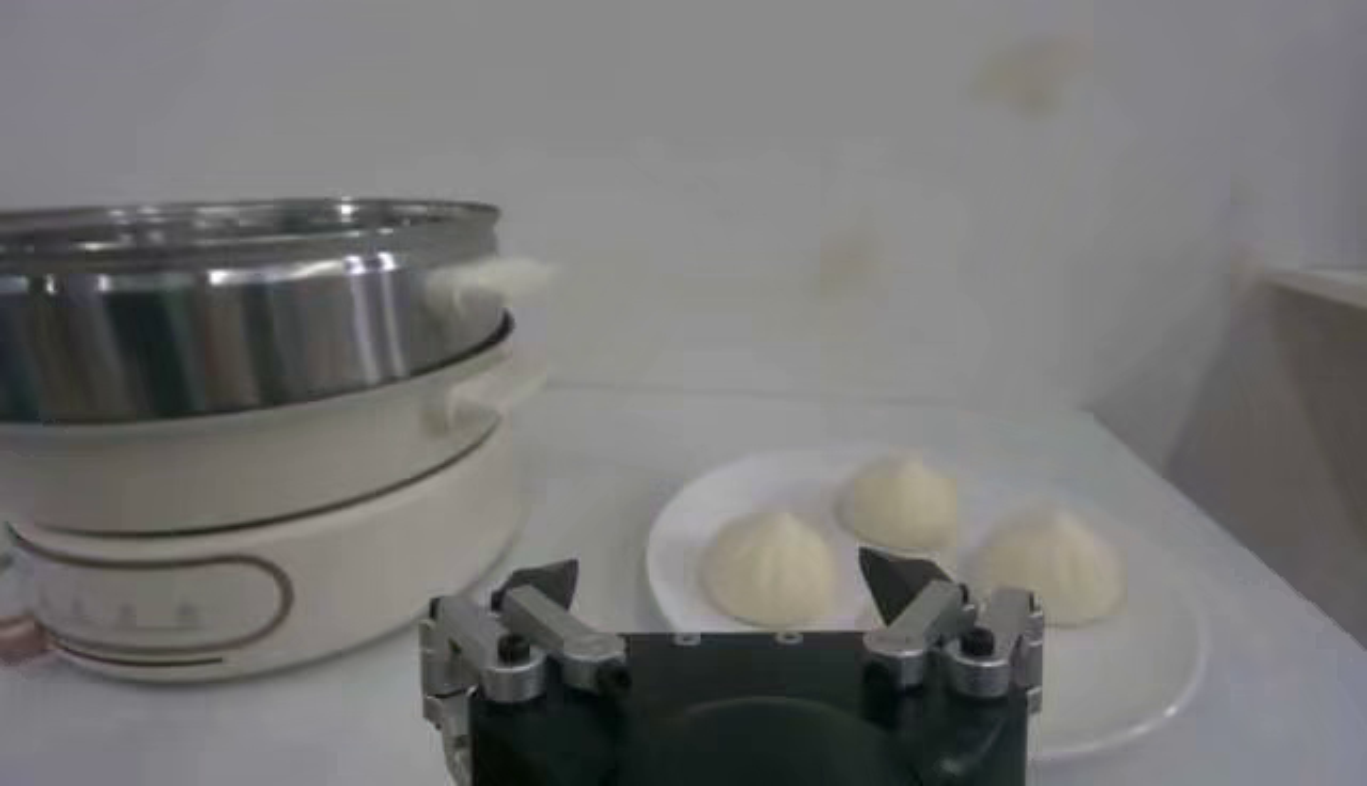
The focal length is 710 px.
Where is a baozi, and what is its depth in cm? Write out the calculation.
Pixel: (774, 569)
Opposite edges: (699, 571), (838, 571)
Apparent span = 838 - 699 = 139 px
Physical span: about 8.6 cm
Distance = focal length * physical span / apparent span = 710 * 8.6 / 139 = 43.9 cm
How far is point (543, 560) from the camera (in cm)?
47.1
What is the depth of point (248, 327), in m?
0.29
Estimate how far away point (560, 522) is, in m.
0.52
